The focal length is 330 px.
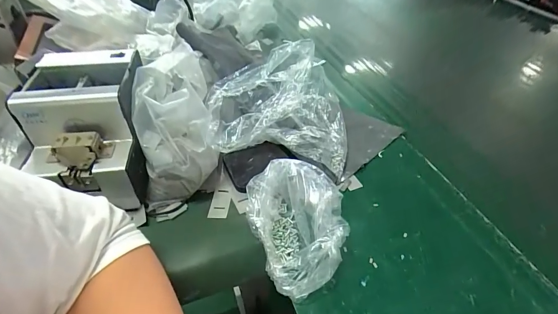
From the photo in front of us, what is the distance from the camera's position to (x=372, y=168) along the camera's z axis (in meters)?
0.513

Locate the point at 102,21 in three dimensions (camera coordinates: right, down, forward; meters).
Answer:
(-0.290, -0.222, 0.541)

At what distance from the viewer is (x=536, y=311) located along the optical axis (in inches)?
14.14

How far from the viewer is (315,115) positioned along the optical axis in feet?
1.910

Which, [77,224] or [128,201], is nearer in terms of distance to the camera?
[77,224]

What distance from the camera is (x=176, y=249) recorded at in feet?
1.343

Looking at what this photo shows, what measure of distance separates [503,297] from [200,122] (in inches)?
16.41

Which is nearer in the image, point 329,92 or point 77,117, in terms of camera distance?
point 77,117

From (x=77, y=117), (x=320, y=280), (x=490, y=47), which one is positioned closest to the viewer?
(x=320, y=280)

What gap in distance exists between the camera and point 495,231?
1.418 ft

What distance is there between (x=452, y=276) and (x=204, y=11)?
0.686 metres

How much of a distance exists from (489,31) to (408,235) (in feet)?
3.509

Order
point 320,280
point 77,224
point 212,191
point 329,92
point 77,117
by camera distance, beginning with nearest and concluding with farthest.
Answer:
point 77,224
point 320,280
point 77,117
point 212,191
point 329,92

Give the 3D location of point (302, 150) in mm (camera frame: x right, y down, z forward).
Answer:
(36, -10, 497)

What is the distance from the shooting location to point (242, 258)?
1.320 ft

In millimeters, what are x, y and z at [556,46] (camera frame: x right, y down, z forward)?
(901, -359, 1071)

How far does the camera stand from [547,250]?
136.7 cm

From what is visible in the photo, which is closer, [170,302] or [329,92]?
[170,302]

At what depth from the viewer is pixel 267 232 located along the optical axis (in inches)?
15.76

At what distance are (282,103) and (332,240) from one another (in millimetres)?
197

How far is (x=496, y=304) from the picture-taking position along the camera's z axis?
0.363m

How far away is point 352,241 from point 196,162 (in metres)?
0.228

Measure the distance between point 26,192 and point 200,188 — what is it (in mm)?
239
